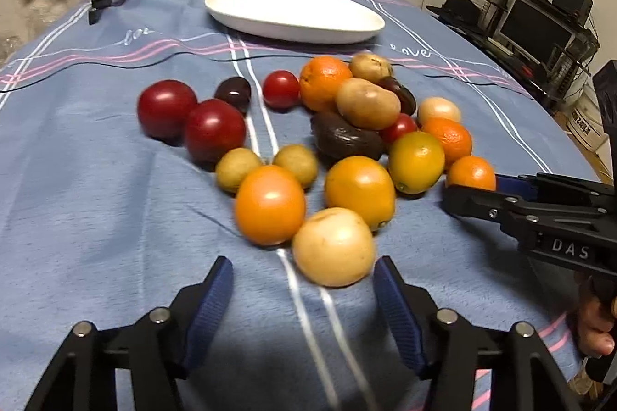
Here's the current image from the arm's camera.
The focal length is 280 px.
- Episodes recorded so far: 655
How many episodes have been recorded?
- 655 episodes have been recorded so far.
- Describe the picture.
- Open black gripper jaws face a cluster of assorted fruits and vegetables on a blue cloth, with a white dish behind them and another gripper at the right.
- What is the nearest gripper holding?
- Nothing, its jaws are open
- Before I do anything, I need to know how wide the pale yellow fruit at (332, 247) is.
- Around 1.4 inches.
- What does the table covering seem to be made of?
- Blue fabric
